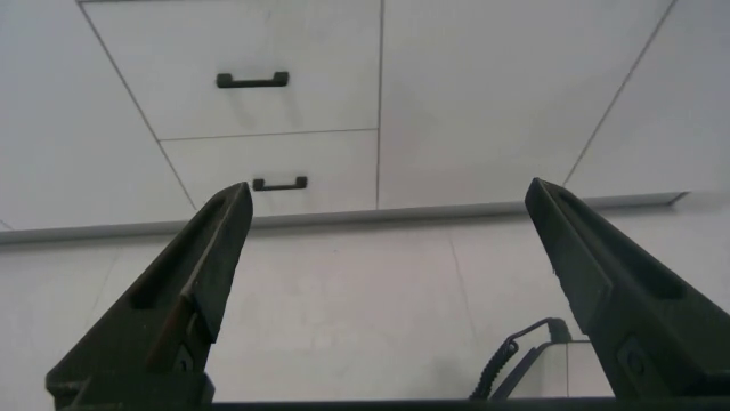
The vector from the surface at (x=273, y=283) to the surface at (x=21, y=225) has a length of 18.5 inches.
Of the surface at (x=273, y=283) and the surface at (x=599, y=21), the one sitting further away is the surface at (x=273, y=283).
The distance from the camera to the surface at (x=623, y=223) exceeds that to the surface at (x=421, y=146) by 10.4 inches.
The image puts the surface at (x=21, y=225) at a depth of 26.3 inches.
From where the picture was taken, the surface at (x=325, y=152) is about 22.8 inches away.
